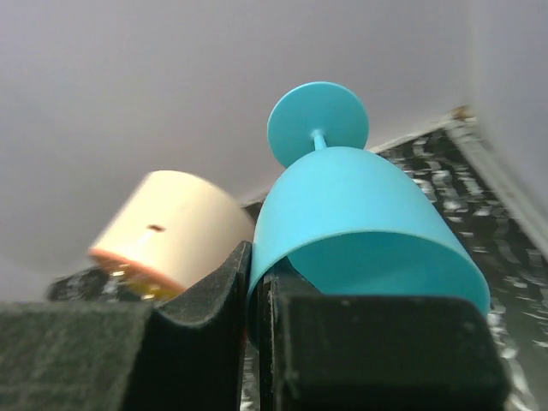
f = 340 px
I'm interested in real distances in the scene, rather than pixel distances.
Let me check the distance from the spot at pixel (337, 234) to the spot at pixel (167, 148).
673mm.

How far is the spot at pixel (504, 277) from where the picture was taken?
474mm.

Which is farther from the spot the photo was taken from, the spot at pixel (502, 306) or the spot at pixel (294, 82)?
The spot at pixel (294, 82).

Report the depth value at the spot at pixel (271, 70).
615mm.

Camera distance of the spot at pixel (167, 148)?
712mm.

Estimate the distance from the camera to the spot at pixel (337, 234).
101mm.

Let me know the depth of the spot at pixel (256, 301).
114mm.

